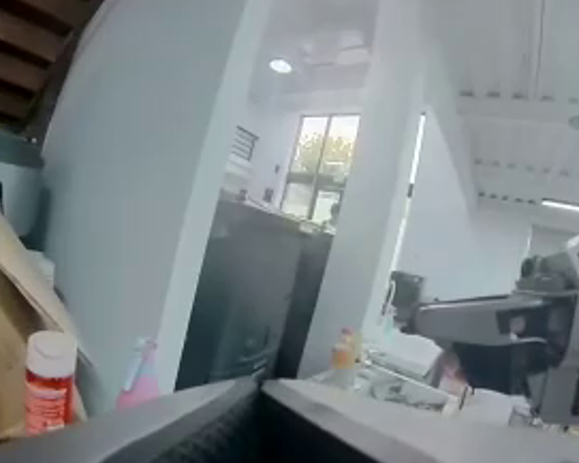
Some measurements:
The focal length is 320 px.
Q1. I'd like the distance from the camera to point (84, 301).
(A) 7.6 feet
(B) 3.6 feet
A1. B

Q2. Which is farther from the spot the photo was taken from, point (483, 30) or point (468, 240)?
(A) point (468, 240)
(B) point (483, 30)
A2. A

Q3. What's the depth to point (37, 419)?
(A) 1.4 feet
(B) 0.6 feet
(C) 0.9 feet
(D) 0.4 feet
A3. C

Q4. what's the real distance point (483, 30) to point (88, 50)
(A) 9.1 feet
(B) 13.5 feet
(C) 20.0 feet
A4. A

